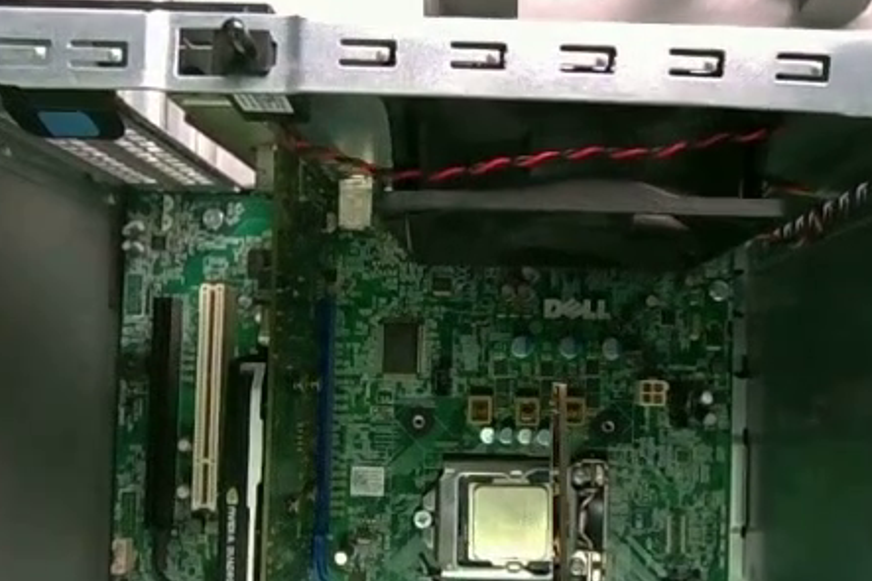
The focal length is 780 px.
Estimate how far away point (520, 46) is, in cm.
15.6
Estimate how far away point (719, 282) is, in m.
0.314
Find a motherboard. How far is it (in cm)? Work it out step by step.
Pixel: (335, 487)
Opposite edges: (116, 473), (728, 477)
Apparent size = √((728 − 116)² + (477 − 473)²) = 612 px
Actual size ≈ 24.3 cm
Distance from the camera = focal length × actual size ÷ apparent size = 780 × 24.3 ÷ 612 = 31.0 cm
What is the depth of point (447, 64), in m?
0.155
